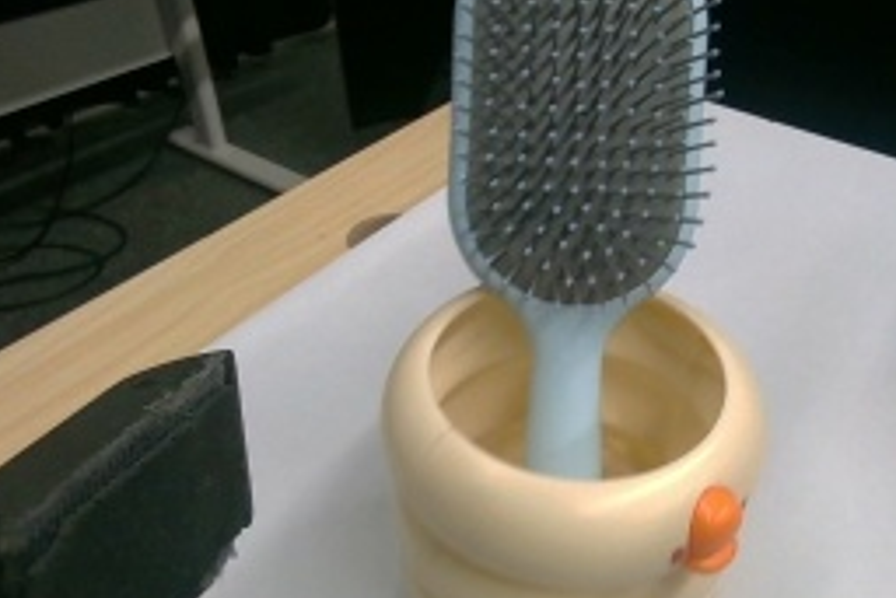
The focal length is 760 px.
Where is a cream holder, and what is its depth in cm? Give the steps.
Pixel: (561, 568)
Opposite edges: (395, 496), (742, 502)
Size in the image = sqrt((742 - 395)**2 + (502 - 496)**2) = 347 px
Actual size ~ 8.5 cm
Distance = focal length * actual size / size in the image = 760 * 8.5 / 347 = 18.6 cm
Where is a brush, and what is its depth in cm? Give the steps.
Pixel: (582, 54)
Opposite edges: (449, 189), (701, 197)
Size in the image = sqrt((701 - 449)**2 + (197 - 189)**2) = 252 px
Actual size ~ 7.0 cm
Distance = focal length * actual size / size in the image = 760 * 7.0 / 252 = 21.1 cm
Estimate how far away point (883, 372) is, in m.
0.354
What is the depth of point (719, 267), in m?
0.412
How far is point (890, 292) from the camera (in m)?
0.401
